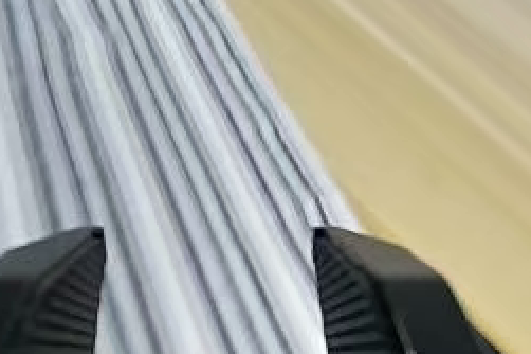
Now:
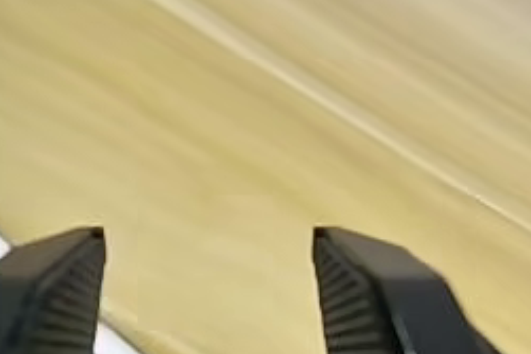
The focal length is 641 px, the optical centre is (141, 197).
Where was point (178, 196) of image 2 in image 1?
[379, 186]
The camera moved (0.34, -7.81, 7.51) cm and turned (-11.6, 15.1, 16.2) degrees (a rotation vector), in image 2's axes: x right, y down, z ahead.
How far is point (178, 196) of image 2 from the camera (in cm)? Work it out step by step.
Match in image 1: (379, 186)
Lens distortion: small
Without the rotation = (379, 186) rotated by (11.6, -15.1, -16.2) degrees = (176, 18)
Parallax in y = 18 − 196 = -178 px
Pixels from centre = 18 − 197 = -179 px
Depth = (focal length × move down − pixels from centre × move ahead) / parallax = (641 × (-7.81) − (-179) × 7.51) / (-178) = (-5006.21 − (-1344.29)) / (-178) = -3661.92 / (-178) = 20.6 cm
